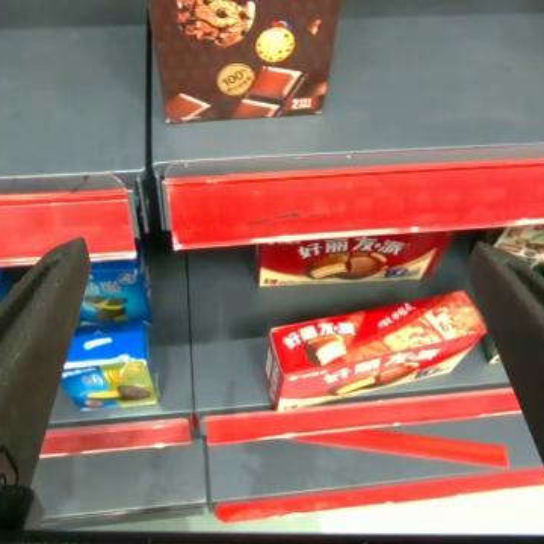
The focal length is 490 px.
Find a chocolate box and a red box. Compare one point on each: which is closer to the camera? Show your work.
Chocolate box: at (244, 50), depth ~ 28.5 cm
Red box: at (342, 355), depth ~ 56.0 cm
Compare the depths: 28.5 < 56.0
Closer to the camera: chocolate box
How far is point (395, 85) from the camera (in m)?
0.333
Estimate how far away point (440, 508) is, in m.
0.995
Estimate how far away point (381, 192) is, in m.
0.302
